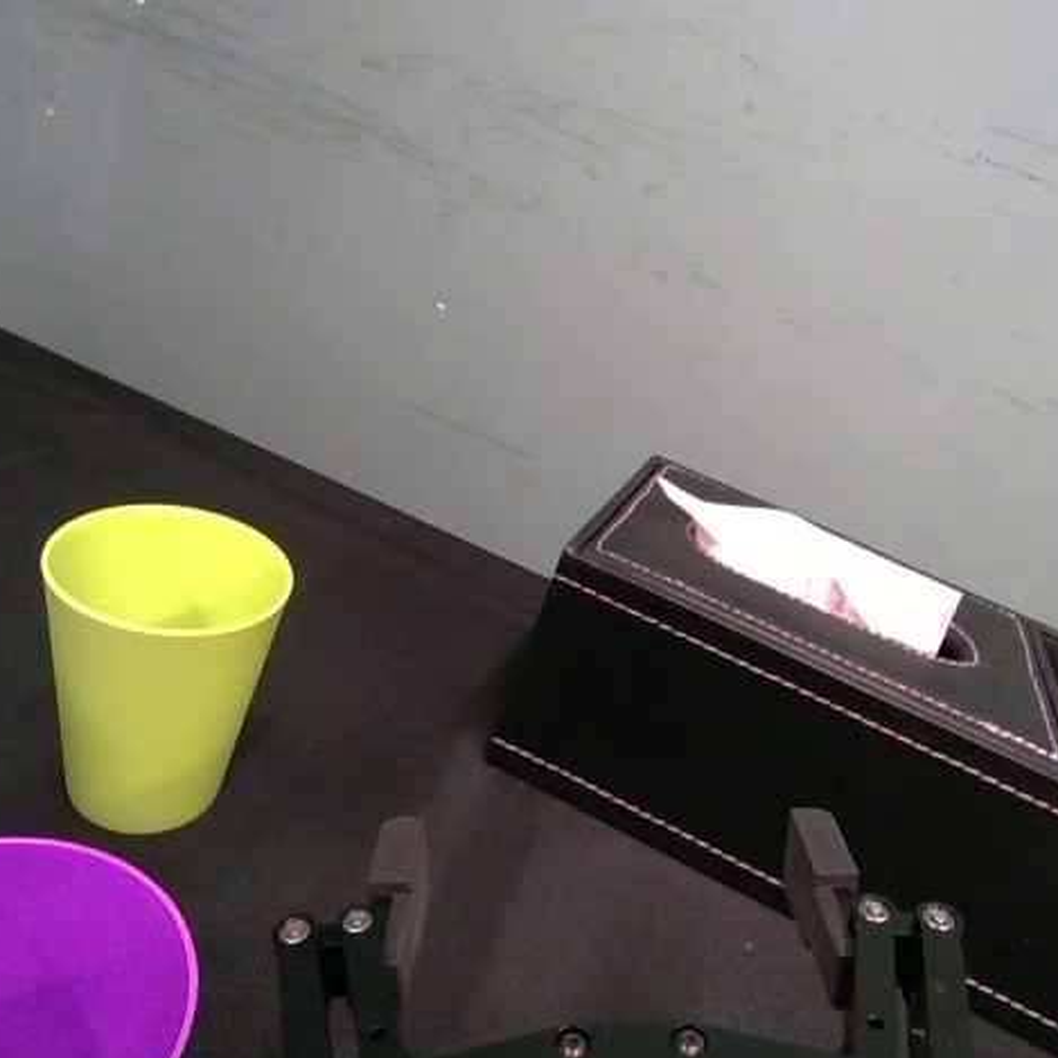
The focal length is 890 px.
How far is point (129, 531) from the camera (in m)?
0.260
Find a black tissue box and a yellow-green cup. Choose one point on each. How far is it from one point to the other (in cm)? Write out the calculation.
Black tissue box: pixel (1025, 779), depth ≈ 26.4 cm
Yellow-green cup: pixel (168, 596), depth ≈ 27.5 cm
Gap across the image ≈ 26.6 cm
Depth gap = 27.5 - 26.4 = 1.1 cm
Distance = √(gap across the image² + depth gap²) = √(26.6² + 1.1²) = 26.6 cm
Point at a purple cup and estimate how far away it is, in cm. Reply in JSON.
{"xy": [32, 959], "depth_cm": 16.7}
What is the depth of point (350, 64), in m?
0.670
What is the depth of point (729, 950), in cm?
29.3
